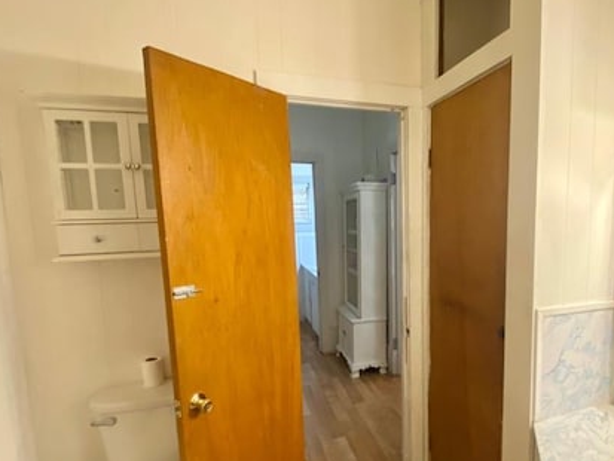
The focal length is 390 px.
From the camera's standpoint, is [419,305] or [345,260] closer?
[419,305]

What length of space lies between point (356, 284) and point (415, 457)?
1768mm

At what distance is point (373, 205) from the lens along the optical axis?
331cm

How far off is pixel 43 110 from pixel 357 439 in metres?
2.32

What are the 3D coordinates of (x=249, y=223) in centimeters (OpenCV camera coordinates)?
(-20, -2, 157)

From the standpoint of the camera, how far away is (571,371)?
1188mm

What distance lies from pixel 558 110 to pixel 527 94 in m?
0.11

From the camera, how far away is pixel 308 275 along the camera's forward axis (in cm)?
481

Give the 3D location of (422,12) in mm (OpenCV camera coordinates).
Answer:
(570, -1026, 1882)

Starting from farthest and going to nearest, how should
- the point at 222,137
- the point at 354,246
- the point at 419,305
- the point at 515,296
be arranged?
1. the point at 354,246
2. the point at 419,305
3. the point at 222,137
4. the point at 515,296

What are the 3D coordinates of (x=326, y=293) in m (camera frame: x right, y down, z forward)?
(0.24, 0.67, 4.03)

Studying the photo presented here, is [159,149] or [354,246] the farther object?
[354,246]

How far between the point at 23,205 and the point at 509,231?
179 cm

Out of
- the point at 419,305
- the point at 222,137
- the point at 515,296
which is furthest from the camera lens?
the point at 419,305

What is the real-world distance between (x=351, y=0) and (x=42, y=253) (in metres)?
1.66

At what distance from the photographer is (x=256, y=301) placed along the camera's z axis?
159 cm

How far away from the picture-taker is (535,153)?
3.71 feet

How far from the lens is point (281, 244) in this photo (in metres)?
1.71

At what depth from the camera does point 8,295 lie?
164 centimetres

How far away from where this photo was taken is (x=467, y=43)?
5.53 feet

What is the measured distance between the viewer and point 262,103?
1.64 m

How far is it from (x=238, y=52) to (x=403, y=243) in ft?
3.63

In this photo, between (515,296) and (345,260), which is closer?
(515,296)
